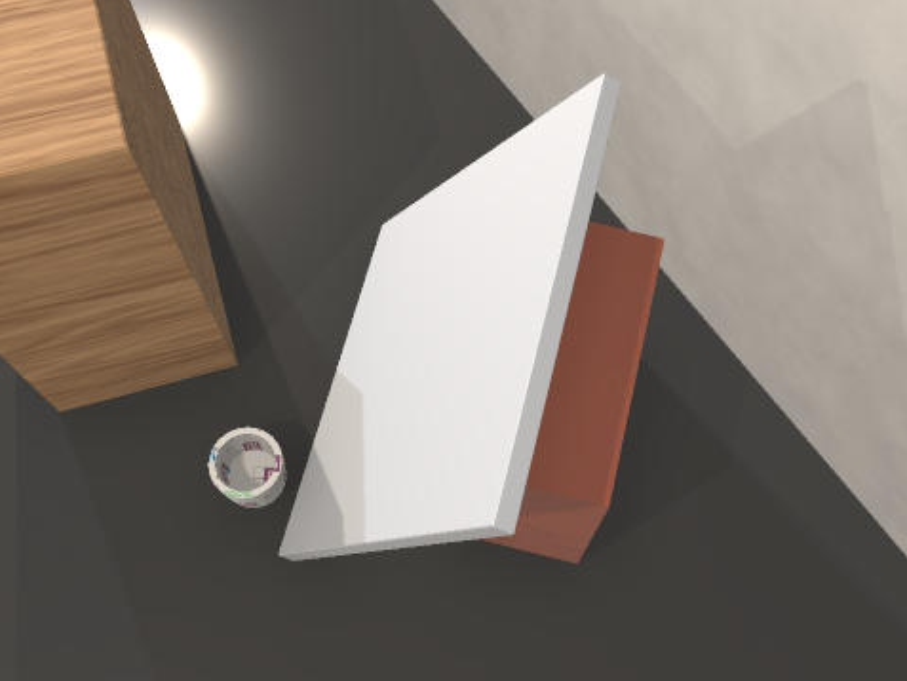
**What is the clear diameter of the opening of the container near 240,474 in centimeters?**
3 centimeters

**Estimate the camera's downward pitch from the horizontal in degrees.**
68°

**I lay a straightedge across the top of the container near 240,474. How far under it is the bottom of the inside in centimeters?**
2 centimeters

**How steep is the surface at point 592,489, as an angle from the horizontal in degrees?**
1°

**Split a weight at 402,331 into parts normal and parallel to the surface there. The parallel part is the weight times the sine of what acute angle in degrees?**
60°

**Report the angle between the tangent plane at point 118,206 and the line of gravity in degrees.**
0°

